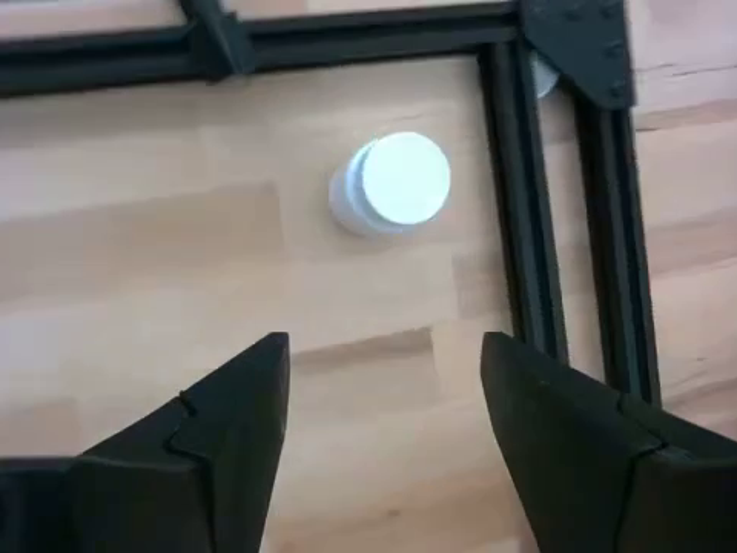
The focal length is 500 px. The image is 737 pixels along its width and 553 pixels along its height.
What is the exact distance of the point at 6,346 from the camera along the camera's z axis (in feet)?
0.742

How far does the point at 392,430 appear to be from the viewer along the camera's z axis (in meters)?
0.267

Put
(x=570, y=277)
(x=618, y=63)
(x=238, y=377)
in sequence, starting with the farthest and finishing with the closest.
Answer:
(x=570, y=277) > (x=618, y=63) > (x=238, y=377)

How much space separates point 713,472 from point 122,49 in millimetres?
249

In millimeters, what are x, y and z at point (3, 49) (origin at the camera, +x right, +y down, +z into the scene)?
(-155, -96, 204)

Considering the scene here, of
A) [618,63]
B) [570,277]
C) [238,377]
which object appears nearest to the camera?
[238,377]

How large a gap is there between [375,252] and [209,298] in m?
0.087

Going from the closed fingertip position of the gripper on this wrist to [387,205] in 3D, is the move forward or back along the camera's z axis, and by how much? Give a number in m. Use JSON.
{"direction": "forward", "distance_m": 0.082}

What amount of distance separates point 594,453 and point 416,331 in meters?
0.199

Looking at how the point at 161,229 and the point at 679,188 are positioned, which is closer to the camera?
the point at 161,229

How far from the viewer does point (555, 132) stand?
0.281 meters

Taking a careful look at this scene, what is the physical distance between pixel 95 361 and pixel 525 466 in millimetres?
216

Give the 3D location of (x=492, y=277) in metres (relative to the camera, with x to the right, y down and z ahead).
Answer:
(0.067, 0.000, 0.275)

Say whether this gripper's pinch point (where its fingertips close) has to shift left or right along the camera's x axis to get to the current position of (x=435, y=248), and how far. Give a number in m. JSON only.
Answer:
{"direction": "right", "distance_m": 0.029}

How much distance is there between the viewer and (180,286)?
241 mm

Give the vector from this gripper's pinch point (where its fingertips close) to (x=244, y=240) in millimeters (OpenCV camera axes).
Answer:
(-68, -36, 137)

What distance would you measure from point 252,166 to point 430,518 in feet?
0.689

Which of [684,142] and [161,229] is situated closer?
[161,229]

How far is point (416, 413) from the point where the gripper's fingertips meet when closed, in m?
0.170

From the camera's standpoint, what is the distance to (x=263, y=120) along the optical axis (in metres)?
0.245

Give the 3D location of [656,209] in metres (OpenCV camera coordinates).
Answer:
(0.169, -0.039, 0.299)

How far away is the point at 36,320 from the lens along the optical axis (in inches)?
8.98

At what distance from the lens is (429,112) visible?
0.264 meters

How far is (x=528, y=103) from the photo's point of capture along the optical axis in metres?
0.255

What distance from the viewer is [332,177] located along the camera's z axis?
0.833ft

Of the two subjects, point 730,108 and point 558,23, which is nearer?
point 558,23

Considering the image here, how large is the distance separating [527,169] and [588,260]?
7.0 cm
